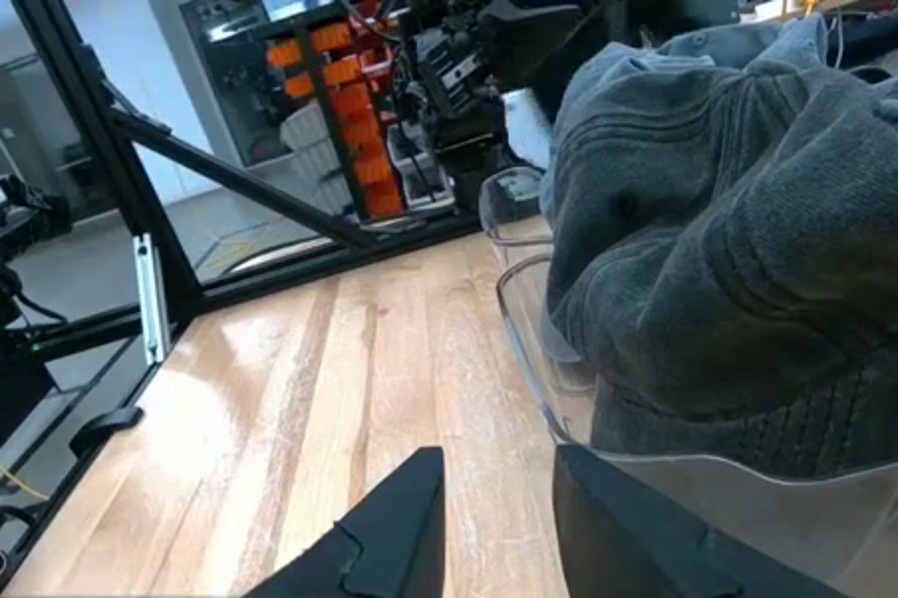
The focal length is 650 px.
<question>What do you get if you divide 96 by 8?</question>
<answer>Dividing 96 by 8 gives 12.</answer>
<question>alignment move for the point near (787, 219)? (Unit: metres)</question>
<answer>right: 0.072, then up: 0.035</answer>
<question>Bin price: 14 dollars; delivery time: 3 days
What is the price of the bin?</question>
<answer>14 dollars</answer>
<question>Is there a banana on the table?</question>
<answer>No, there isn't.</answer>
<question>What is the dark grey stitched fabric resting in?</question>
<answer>It is resting in a clear plastic container.</answer>
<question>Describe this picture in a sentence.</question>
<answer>A gripper's two dark jaws point over a scratched wooden tabletop, with dark grey fabric caps piled in a clear container on the right and a black metal frame and orange items in the background.</answer>
